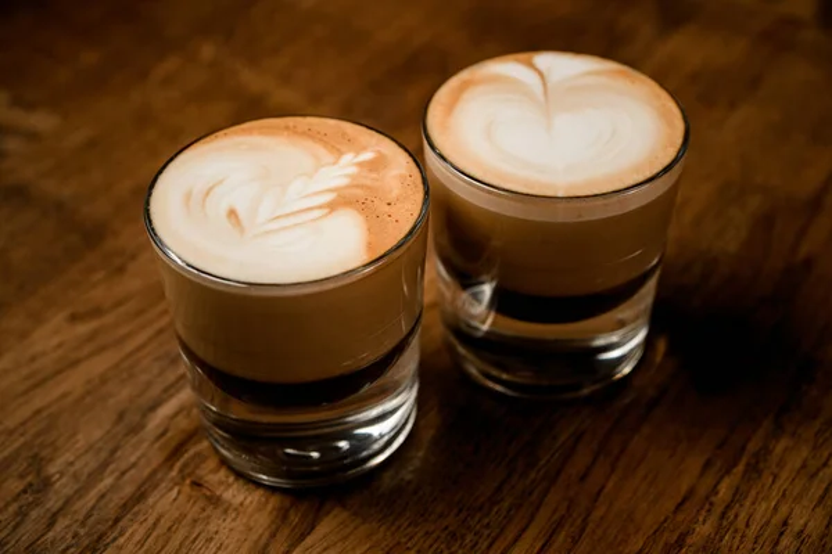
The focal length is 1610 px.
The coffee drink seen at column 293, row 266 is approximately 7 centimetres in width.
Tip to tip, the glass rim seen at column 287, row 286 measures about 8 centimetres.
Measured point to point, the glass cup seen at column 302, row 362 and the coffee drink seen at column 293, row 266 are 3 centimetres apart.
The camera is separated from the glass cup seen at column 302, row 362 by 46 centimetres.
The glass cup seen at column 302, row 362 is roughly 7 centimetres across.
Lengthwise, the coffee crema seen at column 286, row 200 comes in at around 8 centimetres.
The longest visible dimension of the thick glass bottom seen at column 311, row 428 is 6 centimetres.
